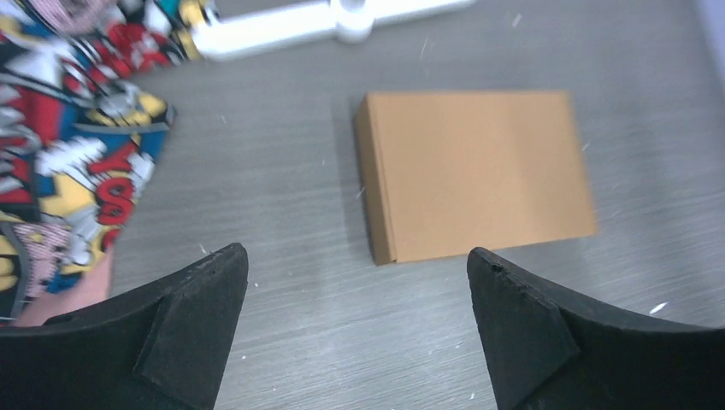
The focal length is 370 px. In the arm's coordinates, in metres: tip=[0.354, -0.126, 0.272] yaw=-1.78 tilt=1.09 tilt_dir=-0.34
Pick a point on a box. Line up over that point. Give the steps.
Box: pixel (472, 161)
Going straight down, the gripper lands at: (299, 271)
Offset right in the image ≈ 0.179 m
Offset up in the image ≈ 0.120 m
Image right, in the arm's axes = (cos(yaw), sin(yaw)) = (cos(-1.78), sin(-1.78)) = (-0.208, -0.978)
Image up, in the arm's axes = (-sin(yaw), cos(yaw)) = (0.978, -0.208)
Move = offset right · image right + offset up · image up = 0.179 · (-0.208, -0.978) + 0.120 · (0.978, -0.208) = (0.080, -0.200) m
New position = tip + move = (0.354, -0.126) + (0.080, -0.200) = (0.434, -0.326) m
Length of the move = √(0.080² + (-0.200)²) = 0.215 m
Lined up already (within 0.02 m)? 0.215 ≥ 0.02, so no
